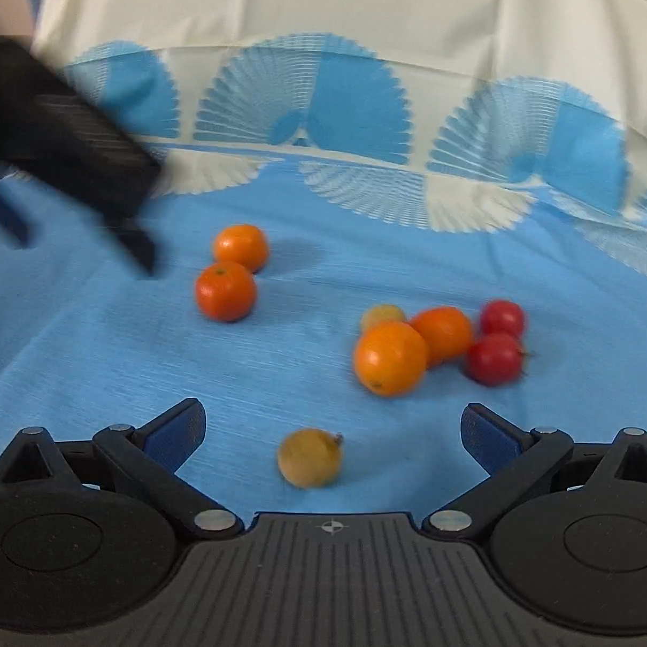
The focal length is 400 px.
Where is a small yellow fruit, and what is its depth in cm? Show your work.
Location: (310, 457)
Edge pixels: (276, 458), (343, 458)
Apparent span = 343 − 276 = 67 px
Real span ≈ 2.7 cm
Depth = focal length × real span ÷ apparent span = 400 × 2.7 ÷ 67 = 16.1 cm
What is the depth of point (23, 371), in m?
0.18
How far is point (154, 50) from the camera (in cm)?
39.6
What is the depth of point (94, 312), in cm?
22.7
